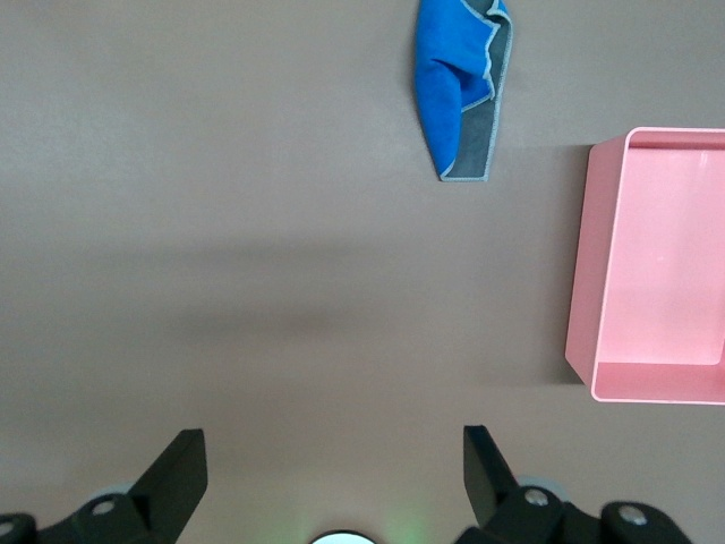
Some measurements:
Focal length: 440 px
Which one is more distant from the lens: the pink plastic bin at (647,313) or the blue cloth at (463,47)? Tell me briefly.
I think the pink plastic bin.
